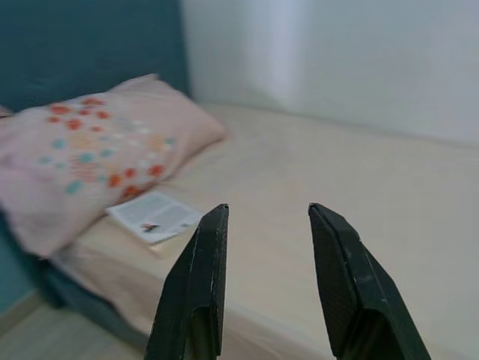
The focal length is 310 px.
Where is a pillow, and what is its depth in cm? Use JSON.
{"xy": [77, 157], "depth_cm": 71.0}
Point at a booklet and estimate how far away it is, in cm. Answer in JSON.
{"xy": [155, 217], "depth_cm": 70.2}
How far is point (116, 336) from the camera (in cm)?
89.5
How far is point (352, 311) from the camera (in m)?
0.071
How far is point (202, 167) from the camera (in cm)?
89.2
